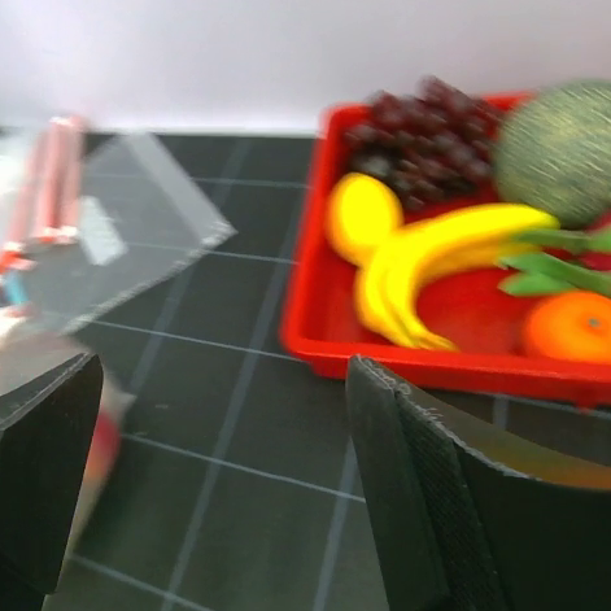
With respect to the banana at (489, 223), the fingertips show up on the left side of the frame.
With respect to the melon, the red tray at (463, 308) is positioned to the left in the frame.
The red tray at (463, 308) is the target; the vertical direction the melon needs to travel in the image is down.
The horizontal direction the red tray at (463, 308) must move in the image to reach the dragon fruit at (607, 266) is right.
For the dragon fruit at (607, 266) versus the melon in the camera frame, the vertical direction is down.
